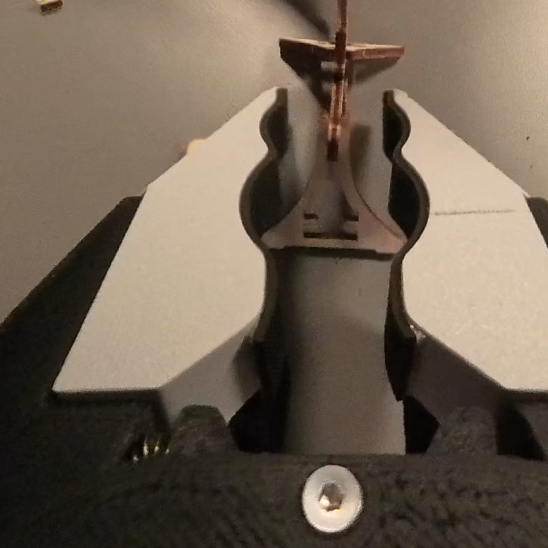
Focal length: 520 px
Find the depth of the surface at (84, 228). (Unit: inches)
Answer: 6.2 inches
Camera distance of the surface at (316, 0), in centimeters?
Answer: 15.5 centimeters
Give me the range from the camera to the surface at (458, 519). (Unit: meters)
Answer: 0.054 meters
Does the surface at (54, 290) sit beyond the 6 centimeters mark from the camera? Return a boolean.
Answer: true
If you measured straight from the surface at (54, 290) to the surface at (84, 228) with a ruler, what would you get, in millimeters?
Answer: 77 millimeters
